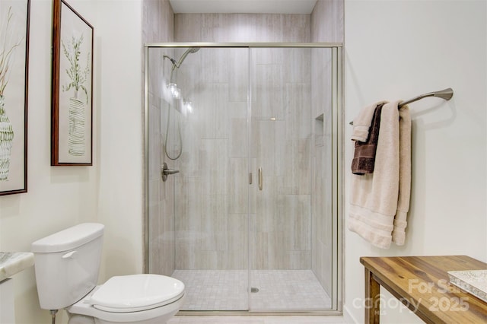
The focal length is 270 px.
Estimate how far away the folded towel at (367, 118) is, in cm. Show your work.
Edges: (377, 101), (354, 141)
True size ≈ 23.0 cm
Size in the image = √((377 − 354)² + (141 − 101)²) = 46 px
Depth = focal length × true size / size in the image = 270 × 23.0 / 46 = 135.0 cm
